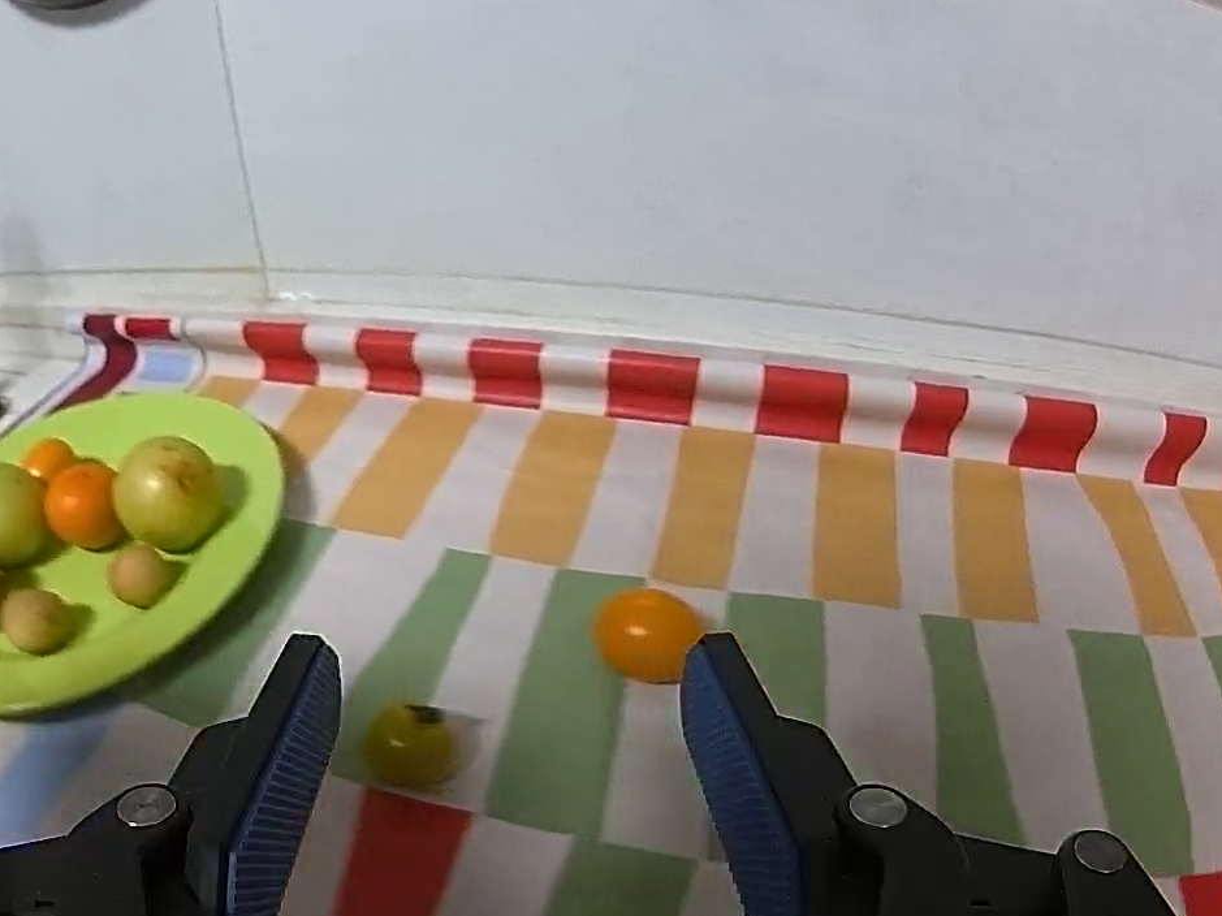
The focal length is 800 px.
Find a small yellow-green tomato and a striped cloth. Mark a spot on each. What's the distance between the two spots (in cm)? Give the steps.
Small yellow-green tomato: pixel (411, 746), depth ≈ 23.1 cm
Striped cloth: pixel (890, 713), depth ≈ 24.6 cm
Offset in the image plane ≈ 16.3 cm
Depth offset = 24.6 - 23.1 = 1.5 cm
Total distance = √(offset in the image plane² + depth offset²) = √(16.3² + 1.5²) = 16.4 cm
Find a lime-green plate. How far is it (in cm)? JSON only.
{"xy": [240, 570], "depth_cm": 30.3}
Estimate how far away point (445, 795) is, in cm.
23.7
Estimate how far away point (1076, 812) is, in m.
0.20
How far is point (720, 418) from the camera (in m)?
0.39
